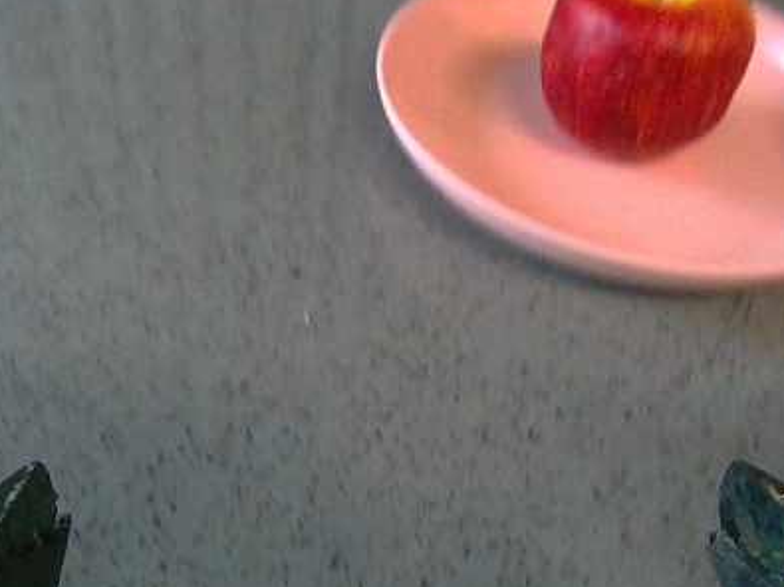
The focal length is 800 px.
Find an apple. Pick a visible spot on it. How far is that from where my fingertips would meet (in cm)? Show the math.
Where the fingertips would meet: pixel (372, 473), depth ≈ 10.2 cm
Apple: pixel (650, 36), depth ≈ 25.9 cm
Ahead = object depth − fingertip depth = 25.9 − 10.2 = 15.7 cm
Right of the fingertips ≈ 10.5 cm
Down from the fingertips ≈ -11.0 cm
Distance = √(ahead² + right² + down²) = √(15.7² + 10.5² + (-11.0)²) = 21.9 cm
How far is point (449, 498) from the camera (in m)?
0.21
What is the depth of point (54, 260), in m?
0.27
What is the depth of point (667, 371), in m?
0.24
